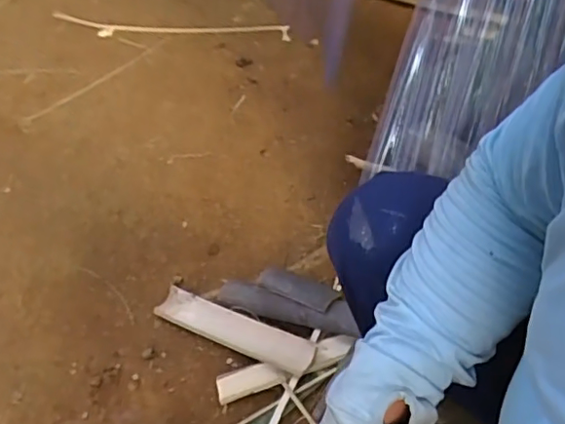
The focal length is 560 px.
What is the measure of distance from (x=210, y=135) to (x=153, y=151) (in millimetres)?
150

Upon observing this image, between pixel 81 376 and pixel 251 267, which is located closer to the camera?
pixel 81 376

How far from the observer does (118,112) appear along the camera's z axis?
165.8 centimetres

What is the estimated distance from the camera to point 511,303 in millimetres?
388

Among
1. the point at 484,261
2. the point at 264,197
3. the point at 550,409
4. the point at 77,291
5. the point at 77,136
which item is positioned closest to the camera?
the point at 550,409

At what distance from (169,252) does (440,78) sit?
0.679 metres

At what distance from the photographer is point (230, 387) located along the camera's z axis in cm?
97.0

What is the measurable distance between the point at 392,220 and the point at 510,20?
55.0 cm

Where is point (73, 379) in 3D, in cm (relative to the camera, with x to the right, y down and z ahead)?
(-37.7, 30.5, 105.4)

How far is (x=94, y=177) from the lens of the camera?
1.422 meters

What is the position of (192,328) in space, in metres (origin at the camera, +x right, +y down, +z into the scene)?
(-0.169, 0.223, 1.080)

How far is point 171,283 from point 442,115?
63.2cm

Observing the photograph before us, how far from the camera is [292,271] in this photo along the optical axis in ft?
3.578

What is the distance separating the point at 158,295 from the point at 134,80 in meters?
0.865

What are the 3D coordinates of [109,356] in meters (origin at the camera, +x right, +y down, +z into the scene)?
(-0.322, 0.271, 1.082)

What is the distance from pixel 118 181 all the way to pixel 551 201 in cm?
120.4

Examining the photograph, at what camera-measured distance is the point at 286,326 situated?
1.005 metres

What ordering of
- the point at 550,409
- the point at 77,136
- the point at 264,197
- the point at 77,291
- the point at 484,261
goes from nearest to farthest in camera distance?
the point at 550,409 < the point at 484,261 < the point at 77,291 < the point at 264,197 < the point at 77,136

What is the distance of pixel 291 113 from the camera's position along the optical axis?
5.007ft

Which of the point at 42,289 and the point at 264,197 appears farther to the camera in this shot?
the point at 264,197

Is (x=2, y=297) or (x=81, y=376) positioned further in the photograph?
(x=2, y=297)

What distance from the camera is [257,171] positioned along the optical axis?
1402mm

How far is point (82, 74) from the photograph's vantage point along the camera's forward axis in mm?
1817
